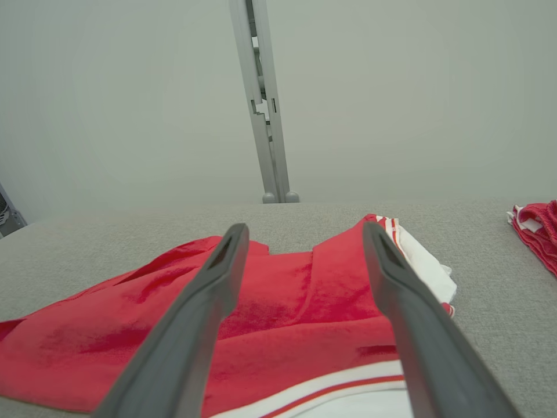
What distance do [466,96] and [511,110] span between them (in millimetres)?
114

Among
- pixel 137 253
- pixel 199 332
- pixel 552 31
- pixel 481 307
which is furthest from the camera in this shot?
pixel 552 31

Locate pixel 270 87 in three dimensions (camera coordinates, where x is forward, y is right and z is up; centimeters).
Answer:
(71.9, -2.0, 30.3)

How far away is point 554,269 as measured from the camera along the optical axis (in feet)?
0.871

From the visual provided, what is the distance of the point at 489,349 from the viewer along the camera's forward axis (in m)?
0.210

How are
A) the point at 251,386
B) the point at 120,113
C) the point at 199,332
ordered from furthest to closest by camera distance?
the point at 120,113, the point at 251,386, the point at 199,332

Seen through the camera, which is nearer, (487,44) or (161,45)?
(487,44)

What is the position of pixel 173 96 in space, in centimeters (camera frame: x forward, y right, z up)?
(77.9, -28.0, 30.3)

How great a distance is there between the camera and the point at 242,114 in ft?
2.515

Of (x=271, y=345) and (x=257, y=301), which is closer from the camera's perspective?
(x=271, y=345)

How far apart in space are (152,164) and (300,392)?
842 millimetres

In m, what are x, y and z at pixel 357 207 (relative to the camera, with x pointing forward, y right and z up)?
(0.449, 0.125, 0.002)

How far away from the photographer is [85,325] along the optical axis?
259mm

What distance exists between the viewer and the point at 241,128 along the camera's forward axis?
2.573 feet

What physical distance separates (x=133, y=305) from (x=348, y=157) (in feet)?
2.086

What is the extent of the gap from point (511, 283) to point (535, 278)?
27 mm

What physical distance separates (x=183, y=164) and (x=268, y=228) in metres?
0.552

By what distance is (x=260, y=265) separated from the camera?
0.293m

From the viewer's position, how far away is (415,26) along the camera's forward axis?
1.961ft

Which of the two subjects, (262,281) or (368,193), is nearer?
(262,281)

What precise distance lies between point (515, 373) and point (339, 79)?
648mm

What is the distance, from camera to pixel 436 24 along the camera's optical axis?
58.7 cm

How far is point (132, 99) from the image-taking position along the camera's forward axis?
0.806m
